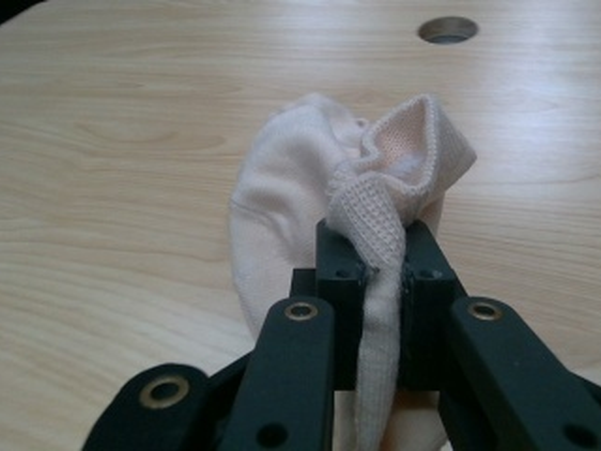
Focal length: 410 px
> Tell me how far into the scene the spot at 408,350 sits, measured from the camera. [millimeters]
roughly 77 millimeters
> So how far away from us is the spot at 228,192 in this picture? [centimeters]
roughly 25.4 centimeters
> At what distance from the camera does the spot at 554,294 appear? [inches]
roughly 6.6 inches
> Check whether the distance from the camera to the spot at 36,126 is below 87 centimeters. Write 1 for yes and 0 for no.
1
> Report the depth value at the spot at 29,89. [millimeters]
roughly 407 millimeters
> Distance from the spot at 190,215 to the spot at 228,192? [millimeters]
roughly 26 millimeters
